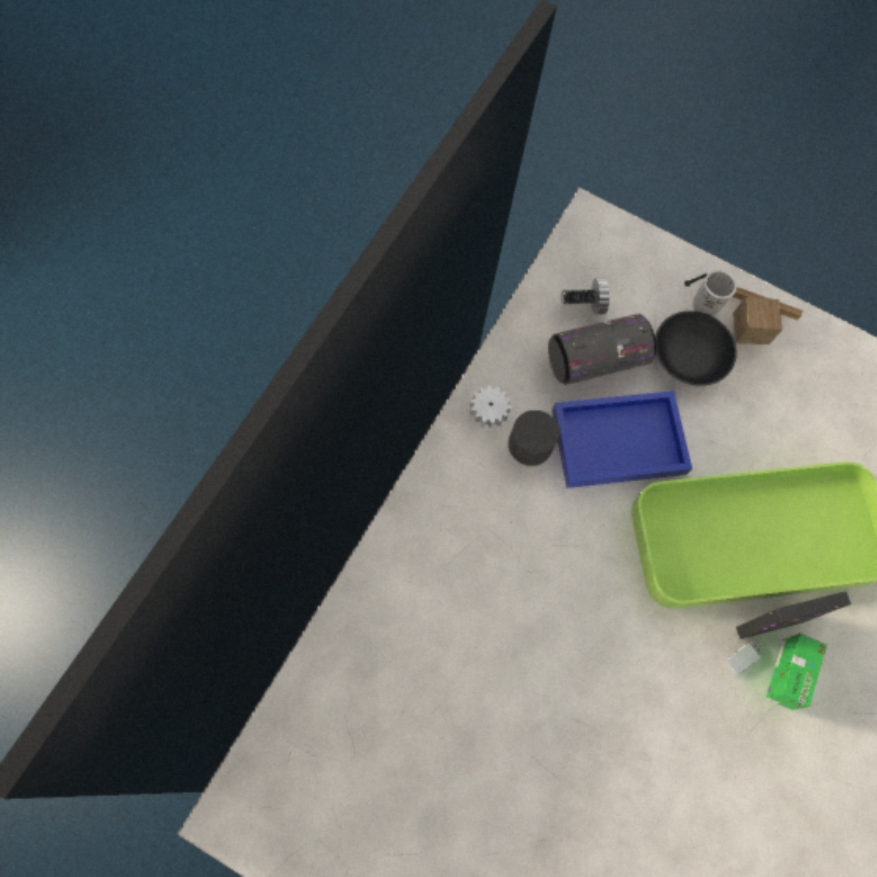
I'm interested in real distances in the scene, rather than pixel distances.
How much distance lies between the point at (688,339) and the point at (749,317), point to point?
8.0 centimeters
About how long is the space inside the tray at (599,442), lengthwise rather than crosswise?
13.8 centimeters
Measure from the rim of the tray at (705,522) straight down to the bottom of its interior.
2.9 centimeters
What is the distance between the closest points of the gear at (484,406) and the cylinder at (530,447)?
1.5 centimeters
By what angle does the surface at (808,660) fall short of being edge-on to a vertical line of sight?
90°
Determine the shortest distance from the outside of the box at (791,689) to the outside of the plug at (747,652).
1.9 centimeters
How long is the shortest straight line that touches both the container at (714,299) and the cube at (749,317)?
1.6 centimeters
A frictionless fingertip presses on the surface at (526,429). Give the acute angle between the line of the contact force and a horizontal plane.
90°
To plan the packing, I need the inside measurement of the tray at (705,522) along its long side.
29.4 centimeters
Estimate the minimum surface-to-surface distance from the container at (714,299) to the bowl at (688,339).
0.8 centimeters
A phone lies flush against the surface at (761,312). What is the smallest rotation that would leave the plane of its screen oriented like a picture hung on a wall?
90°
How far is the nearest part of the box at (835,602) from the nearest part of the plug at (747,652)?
0.6 centimeters
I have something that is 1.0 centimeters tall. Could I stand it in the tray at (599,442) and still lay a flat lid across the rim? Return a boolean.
true
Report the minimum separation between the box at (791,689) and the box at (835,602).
1.2 centimeters
